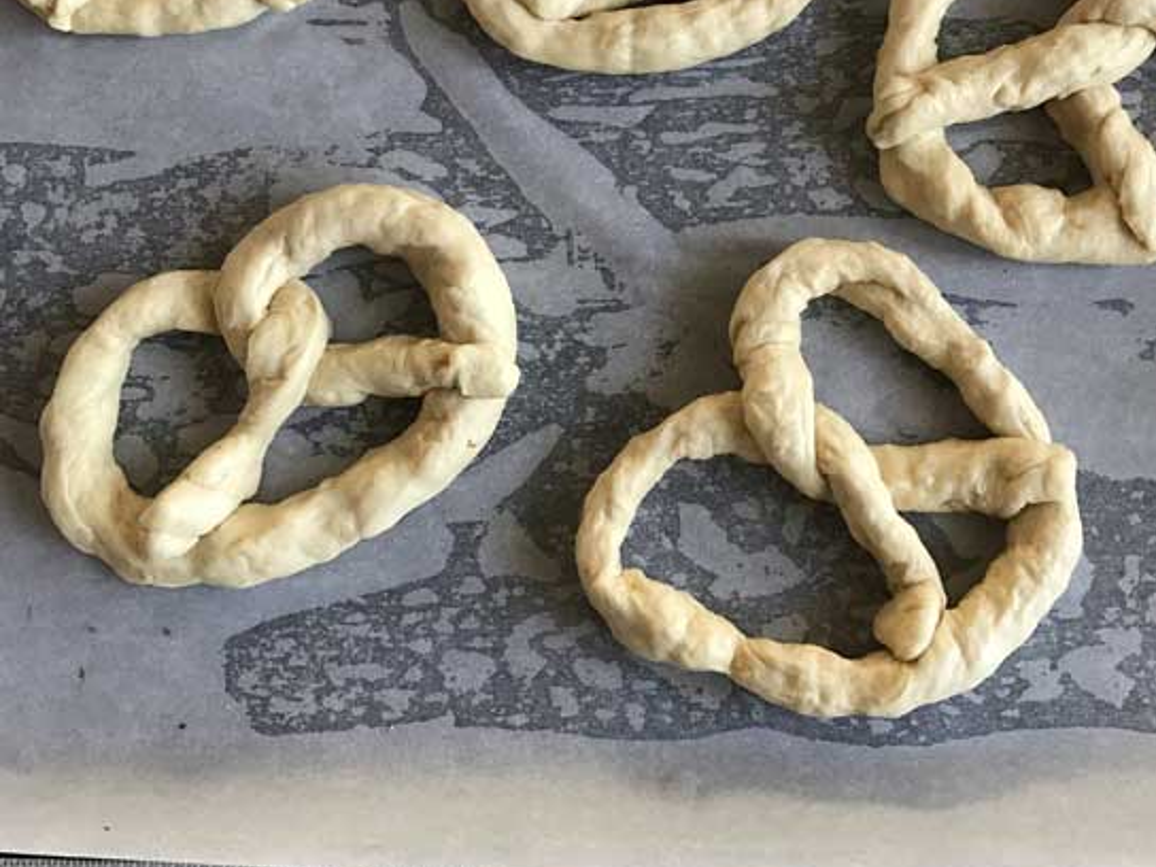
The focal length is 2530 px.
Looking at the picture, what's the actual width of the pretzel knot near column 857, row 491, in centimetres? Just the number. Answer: 12.6
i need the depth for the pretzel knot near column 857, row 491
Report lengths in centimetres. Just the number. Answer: 62.9
